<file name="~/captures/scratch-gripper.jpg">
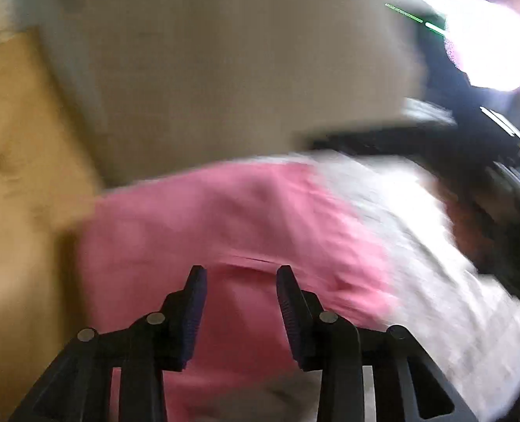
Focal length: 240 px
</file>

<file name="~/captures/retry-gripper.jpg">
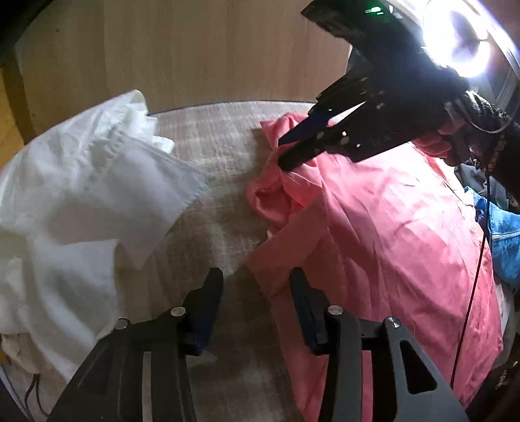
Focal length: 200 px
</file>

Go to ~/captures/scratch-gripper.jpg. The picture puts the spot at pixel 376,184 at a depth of 38.9 centimeters.
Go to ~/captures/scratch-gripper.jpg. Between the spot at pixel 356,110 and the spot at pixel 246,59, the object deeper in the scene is the spot at pixel 356,110.
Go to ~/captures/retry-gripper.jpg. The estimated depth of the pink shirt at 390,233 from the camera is 16.3 centimeters.
